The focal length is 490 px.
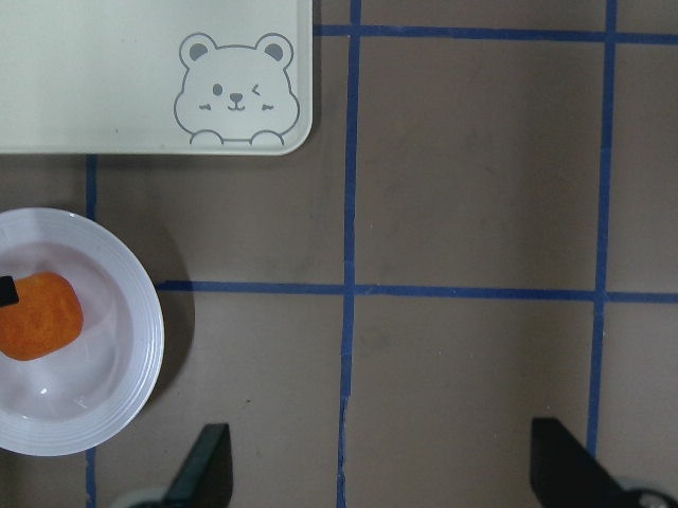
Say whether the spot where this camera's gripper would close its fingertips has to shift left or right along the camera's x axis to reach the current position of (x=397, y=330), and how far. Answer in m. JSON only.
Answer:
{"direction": "right", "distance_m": 0.042}

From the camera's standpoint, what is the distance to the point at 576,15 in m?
0.451

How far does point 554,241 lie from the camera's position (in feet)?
1.517

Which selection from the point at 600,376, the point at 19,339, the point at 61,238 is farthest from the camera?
the point at 600,376

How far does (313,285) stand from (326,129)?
0.480 ft

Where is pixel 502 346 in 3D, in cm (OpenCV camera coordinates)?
(15.3, 8.8, 46.8)

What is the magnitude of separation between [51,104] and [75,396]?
10.78 inches

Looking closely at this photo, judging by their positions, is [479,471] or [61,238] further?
[479,471]

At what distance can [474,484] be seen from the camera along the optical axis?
47.6 centimetres

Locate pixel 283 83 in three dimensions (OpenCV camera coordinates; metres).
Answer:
(-0.053, -0.158, 0.454)

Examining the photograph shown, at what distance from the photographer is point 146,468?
478mm

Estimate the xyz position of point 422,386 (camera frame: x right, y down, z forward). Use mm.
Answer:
(77, 127, 471)

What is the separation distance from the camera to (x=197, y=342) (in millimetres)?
471

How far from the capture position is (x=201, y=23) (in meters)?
0.451

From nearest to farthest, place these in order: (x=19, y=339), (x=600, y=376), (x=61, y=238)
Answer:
(x=19, y=339) → (x=61, y=238) → (x=600, y=376)

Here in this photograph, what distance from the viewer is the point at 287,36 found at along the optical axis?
0.452 metres

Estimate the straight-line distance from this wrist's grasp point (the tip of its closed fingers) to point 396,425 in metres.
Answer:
0.334

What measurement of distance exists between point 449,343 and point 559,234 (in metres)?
0.145

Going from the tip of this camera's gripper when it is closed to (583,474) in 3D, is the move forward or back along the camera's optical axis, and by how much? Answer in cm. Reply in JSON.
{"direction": "back", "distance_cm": 4.6}

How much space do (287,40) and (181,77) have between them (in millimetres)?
103

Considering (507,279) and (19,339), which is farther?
(507,279)

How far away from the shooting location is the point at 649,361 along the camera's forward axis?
468 mm

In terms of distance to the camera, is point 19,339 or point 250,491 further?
point 250,491

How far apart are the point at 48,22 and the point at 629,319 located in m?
0.610

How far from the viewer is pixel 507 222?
0.462 meters

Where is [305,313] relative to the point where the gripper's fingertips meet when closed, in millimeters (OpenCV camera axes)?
(-46, -1, 308)

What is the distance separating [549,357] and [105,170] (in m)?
0.454
